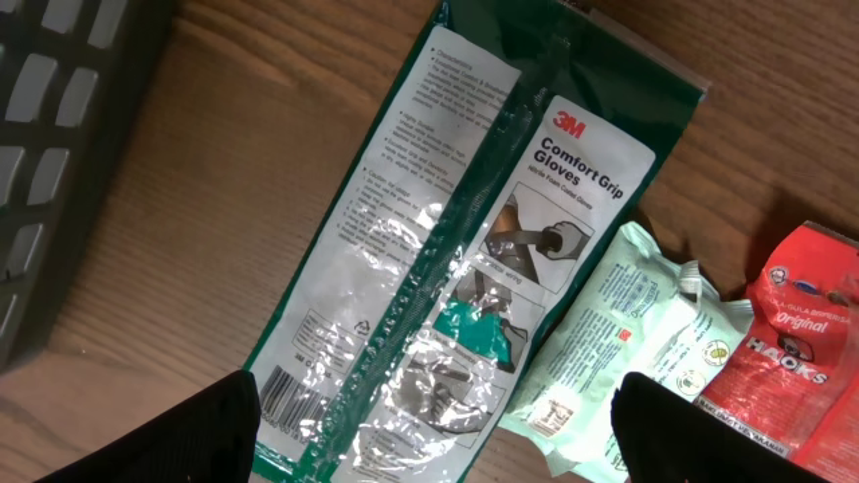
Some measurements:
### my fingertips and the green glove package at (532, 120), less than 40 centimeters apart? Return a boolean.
true

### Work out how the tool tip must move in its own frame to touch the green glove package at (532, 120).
4.9 centimeters right, then 3.2 centimeters up, then 14.5 centimeters forward

